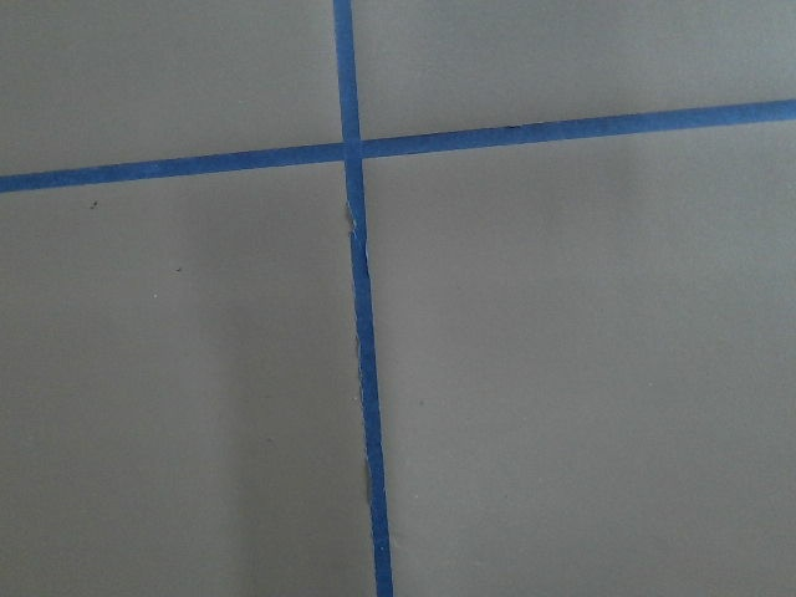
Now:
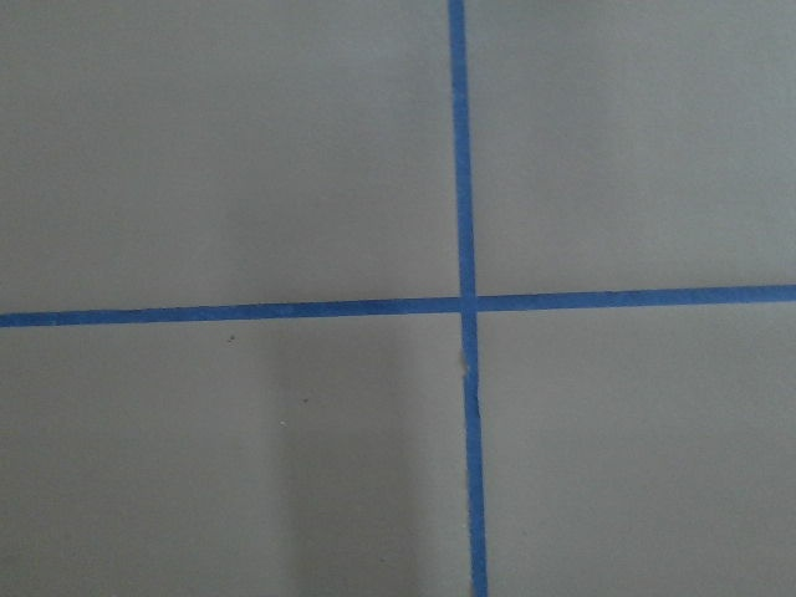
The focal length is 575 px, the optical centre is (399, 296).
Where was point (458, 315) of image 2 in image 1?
[342, 163]
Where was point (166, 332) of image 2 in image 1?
[24, 201]
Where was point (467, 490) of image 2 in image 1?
[359, 360]
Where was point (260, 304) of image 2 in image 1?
[124, 163]
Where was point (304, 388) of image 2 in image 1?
[177, 256]
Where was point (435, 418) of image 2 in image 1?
[322, 282]
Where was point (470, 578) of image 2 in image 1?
[367, 457]
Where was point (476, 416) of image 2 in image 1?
[366, 276]
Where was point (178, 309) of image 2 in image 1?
[35, 174]
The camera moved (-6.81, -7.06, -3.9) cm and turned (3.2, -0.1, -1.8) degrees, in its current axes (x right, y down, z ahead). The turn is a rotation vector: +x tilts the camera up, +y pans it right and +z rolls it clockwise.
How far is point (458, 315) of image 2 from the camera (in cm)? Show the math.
Same point in image 1: (342, 163)
Lens distortion: small
Without the rotation = (342, 163) rotated by (-3.2, 0.1, 1.8) degrees = (347, 195)
Shift in y = 195 − 315 = -120 px
Pixels from centre = 195 − 296 = -101 px
Depth = (focal length × move down − pixels from centre × move ahead) / shift = (575 × (-7.06) − (-101) × (-3.9)) / (-120) = (-4059.5 − 393.9) / (-120) = -4453.4 / (-120) = 37.1 cm
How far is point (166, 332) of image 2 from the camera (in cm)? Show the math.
Same point in image 1: (24, 201)
Lens distortion: small
Without the rotation = (24, 201) rotated by (-3.2, 0.1, 1.8) degrees = (31, 222)
Shift in x = 31 − 166 = -135 px
Pixels from centre = 31 − 399 = -368 px
Depth = (focal length × move right − pixels from centre × move ahead) / shift = (575 × (-6.81) − (-368) × (-3.9)) / (-135) = (-3915.75 − 1435.2) / (-135) = -5350.95 / (-135) = 39.6 cm
